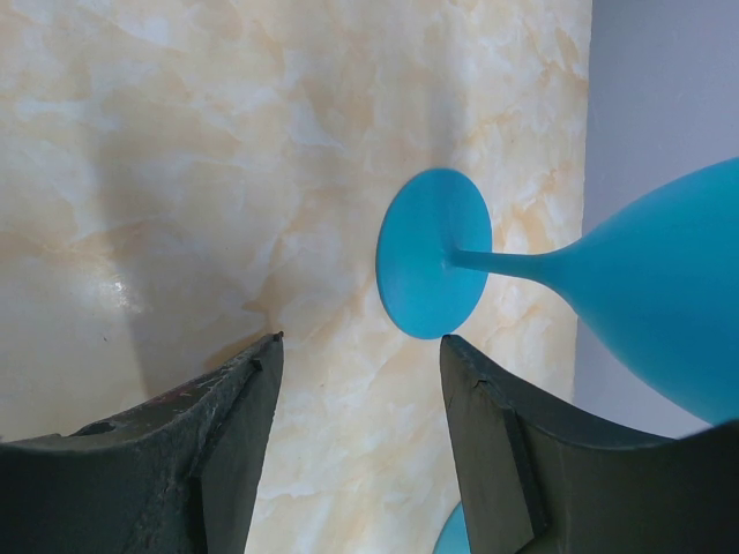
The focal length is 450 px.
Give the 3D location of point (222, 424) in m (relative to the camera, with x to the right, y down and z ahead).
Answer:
(-0.031, 0.030, 0.095)

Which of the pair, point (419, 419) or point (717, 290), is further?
point (419, 419)

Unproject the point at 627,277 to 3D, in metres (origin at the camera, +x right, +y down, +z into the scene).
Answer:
(0.069, -0.001, 0.120)

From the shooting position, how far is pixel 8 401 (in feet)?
0.351

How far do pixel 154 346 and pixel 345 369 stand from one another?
0.073m

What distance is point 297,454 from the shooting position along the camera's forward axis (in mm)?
167

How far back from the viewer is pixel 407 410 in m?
0.204

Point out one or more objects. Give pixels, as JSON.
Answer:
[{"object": "blue glass", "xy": [433, 268]}]

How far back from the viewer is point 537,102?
0.237 metres

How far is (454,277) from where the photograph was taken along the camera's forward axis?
206 millimetres

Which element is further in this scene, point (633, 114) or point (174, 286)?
point (633, 114)

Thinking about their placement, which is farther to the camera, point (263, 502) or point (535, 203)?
point (535, 203)

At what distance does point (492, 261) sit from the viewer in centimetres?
17.9

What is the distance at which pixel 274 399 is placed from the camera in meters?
0.149

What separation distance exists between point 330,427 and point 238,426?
75 mm

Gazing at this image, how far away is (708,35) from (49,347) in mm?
365

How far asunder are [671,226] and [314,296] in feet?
0.357

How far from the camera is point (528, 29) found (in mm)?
223
